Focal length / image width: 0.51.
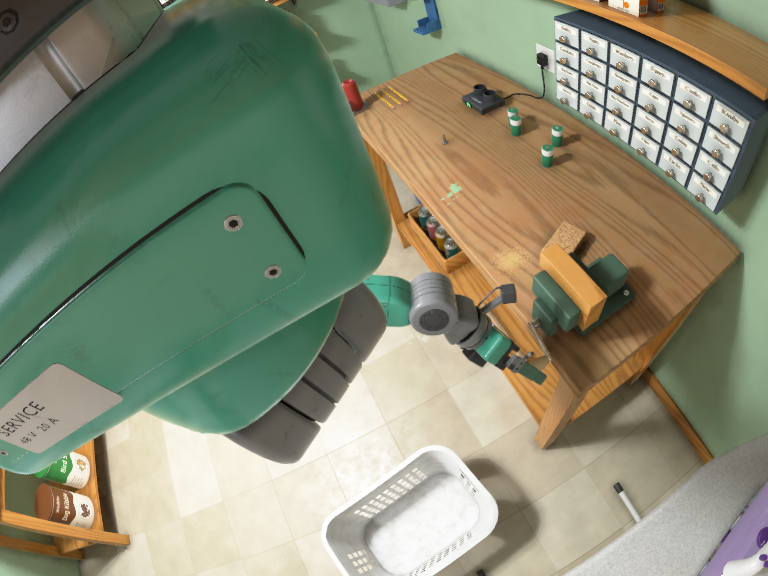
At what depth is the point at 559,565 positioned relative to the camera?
1.130 meters

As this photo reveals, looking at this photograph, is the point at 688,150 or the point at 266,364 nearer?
the point at 266,364

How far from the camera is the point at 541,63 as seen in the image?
1032mm

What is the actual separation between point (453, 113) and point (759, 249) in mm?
1008

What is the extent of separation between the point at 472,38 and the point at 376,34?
1030 millimetres

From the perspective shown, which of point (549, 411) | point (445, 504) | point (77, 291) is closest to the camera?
point (77, 291)

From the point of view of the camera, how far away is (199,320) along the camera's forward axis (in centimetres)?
8.1

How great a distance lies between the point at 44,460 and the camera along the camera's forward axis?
92 mm

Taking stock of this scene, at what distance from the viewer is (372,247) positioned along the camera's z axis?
94mm

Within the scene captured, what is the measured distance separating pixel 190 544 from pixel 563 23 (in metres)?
2.502

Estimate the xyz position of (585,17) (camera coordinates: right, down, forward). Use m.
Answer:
(0.487, -0.654, 0.708)

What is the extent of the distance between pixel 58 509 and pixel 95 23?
7.689 ft

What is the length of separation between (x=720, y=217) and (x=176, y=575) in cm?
260.3

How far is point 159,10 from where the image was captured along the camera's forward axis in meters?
0.115

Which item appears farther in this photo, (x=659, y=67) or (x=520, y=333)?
(x=520, y=333)

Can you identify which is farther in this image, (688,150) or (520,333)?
(520,333)

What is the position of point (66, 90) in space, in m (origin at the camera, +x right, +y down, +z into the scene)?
(-0.073, -0.045, 0.062)

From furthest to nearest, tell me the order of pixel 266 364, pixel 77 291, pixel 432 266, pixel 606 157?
1. pixel 432 266
2. pixel 606 157
3. pixel 266 364
4. pixel 77 291

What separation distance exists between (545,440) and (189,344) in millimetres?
1427

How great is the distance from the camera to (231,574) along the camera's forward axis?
4.597 ft

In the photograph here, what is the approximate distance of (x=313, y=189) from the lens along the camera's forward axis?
2.88 inches

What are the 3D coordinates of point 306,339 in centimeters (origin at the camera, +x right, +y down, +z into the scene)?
(-3.2, 2.1, 16.1)

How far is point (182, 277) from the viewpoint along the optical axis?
0.234 ft
